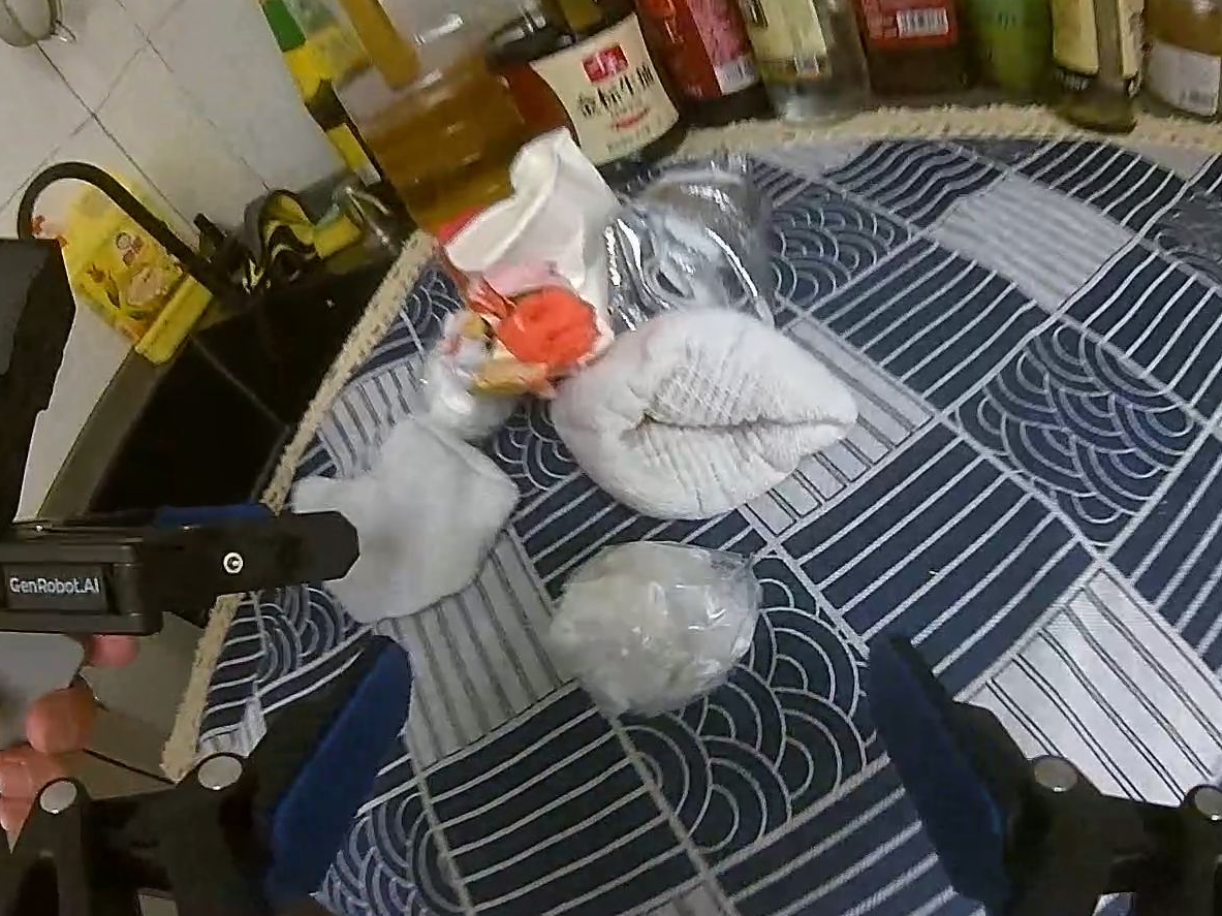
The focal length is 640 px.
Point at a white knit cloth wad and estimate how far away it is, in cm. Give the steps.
Location: (698, 410)
Endpoints: (596, 482), (793, 344)
Size in pixels = sqrt((793 - 596)^2 + (482 - 344)^2) = 241 px
Real size ≈ 7.6 cm
Depth = focal length * real size / size in pixels = 640 * 7.6 / 241 = 20.2 cm
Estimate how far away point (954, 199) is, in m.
0.25
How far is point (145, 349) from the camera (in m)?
0.58
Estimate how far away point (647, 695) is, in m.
0.16
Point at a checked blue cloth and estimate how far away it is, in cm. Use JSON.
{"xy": [1146, 475], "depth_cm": 15.5}
